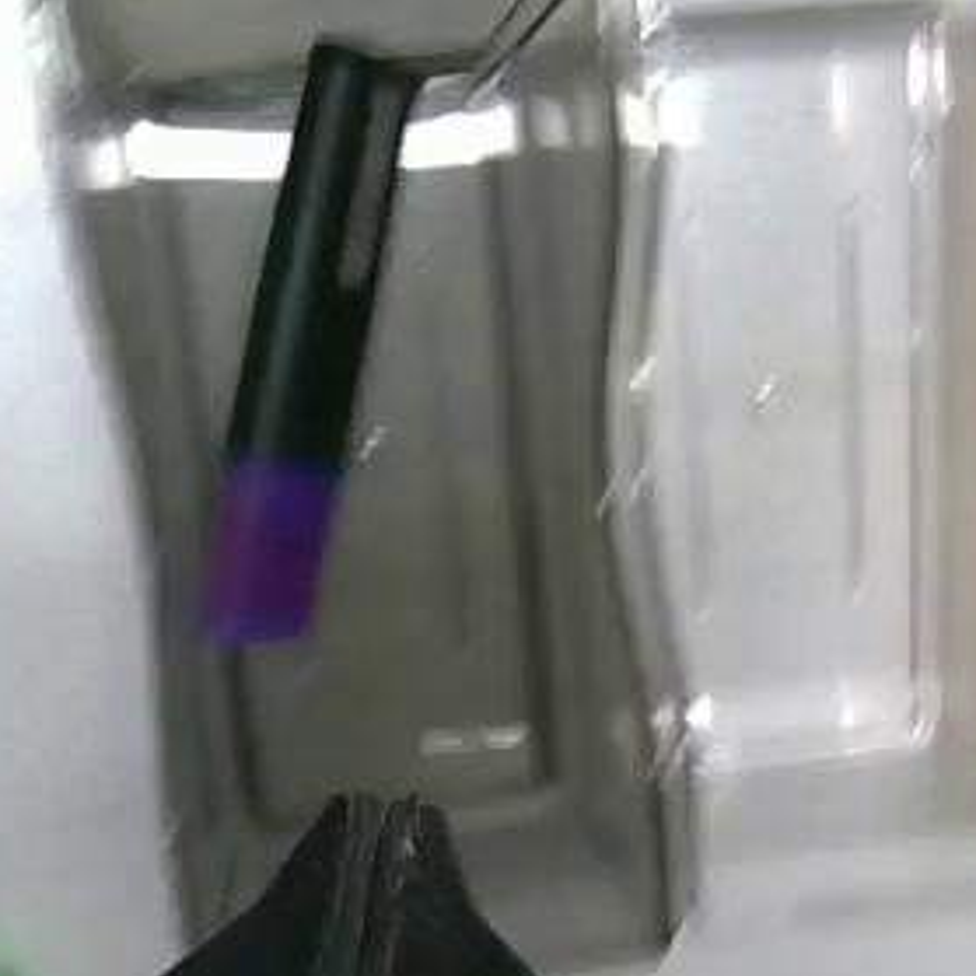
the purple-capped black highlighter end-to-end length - 107 mm
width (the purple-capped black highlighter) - 21 mm
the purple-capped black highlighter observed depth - 242 mm
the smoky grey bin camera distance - 274 mm
